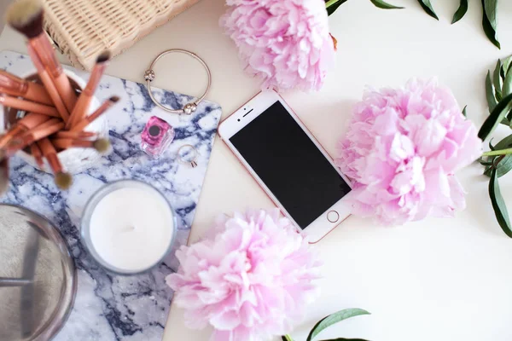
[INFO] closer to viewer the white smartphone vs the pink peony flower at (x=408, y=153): the pink peony flower
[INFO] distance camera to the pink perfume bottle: 64.9 cm
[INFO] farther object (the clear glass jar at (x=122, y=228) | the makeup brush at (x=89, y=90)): the clear glass jar
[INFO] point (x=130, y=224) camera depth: 62.5 cm
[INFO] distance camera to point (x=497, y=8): 72.5 cm
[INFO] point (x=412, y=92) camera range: 62.4 cm
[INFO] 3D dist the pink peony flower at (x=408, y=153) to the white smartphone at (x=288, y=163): 13.0 cm
